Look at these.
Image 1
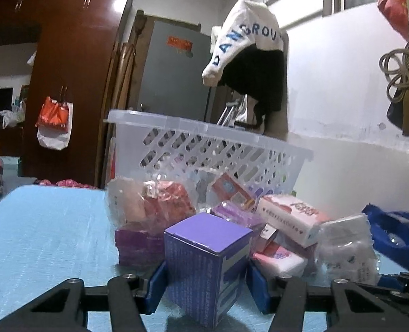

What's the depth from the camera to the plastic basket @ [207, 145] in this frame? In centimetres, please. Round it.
approx. 30 cm

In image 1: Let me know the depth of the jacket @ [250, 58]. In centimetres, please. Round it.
approx. 128 cm

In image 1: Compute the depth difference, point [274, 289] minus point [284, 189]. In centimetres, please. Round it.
approx. -25 cm

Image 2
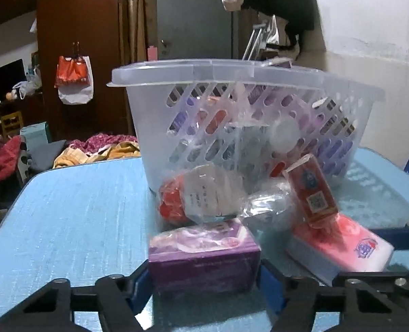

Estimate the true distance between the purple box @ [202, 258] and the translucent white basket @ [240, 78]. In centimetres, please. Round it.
approx. 14 cm

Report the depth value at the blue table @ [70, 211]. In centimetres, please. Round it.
approx. 23 cm

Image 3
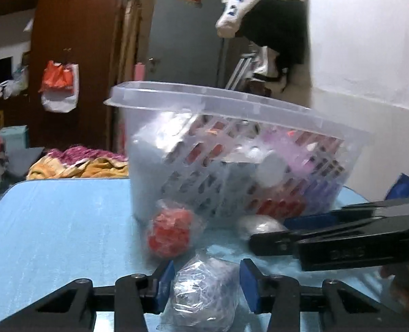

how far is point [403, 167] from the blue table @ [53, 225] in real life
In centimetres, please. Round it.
approx. 93 cm

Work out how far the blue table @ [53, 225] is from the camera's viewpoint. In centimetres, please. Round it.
approx. 22 cm

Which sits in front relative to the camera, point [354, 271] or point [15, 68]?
point [354, 271]

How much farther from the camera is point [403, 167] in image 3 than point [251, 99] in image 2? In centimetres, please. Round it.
45 cm

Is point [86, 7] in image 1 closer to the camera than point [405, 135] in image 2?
no

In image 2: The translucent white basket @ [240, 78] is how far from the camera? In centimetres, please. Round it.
approx. 19 cm

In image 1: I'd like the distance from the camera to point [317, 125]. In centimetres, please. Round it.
approx. 111 cm

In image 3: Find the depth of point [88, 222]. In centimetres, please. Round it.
approx. 23 cm

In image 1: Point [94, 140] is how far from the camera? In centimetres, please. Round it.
approx. 221 cm

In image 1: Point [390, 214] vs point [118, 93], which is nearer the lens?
point [390, 214]

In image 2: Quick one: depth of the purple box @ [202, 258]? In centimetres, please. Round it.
approx. 13 cm

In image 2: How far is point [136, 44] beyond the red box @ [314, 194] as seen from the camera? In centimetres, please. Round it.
approx. 212 cm

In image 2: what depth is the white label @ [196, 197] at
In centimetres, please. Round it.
approx. 17 cm

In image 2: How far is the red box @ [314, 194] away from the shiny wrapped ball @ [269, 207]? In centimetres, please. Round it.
approx. 3 cm

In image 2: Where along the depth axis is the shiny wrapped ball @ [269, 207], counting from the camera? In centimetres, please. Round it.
approx. 17 cm

